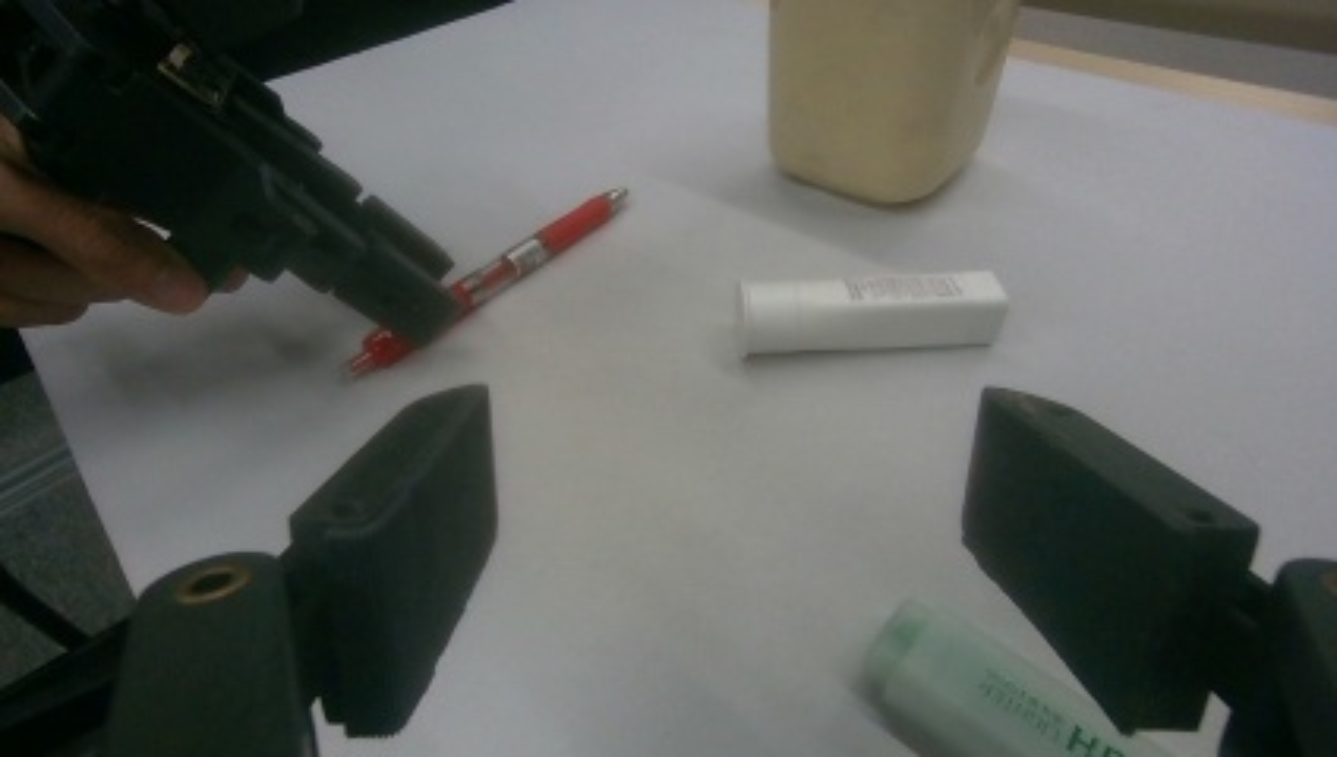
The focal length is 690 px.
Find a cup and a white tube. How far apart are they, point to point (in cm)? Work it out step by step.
Cup: pixel (884, 64), depth ≈ 26.0 cm
White tube: pixel (887, 310), depth ≈ 22.7 cm
Difference across the image ≈ 9.8 cm
Depth difference = 26.0 − 22.7 = 3.3 cm
Total distance = √(difference across the image² + depth difference²) = √(9.8² + 3.3²) = 10.3 cm
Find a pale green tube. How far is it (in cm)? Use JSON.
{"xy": [972, 701], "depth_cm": 14.1}
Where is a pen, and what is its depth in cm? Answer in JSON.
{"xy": [386, 348], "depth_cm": 24.6}
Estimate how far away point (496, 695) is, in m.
0.163
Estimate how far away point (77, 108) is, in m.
0.163
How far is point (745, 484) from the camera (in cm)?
20.3
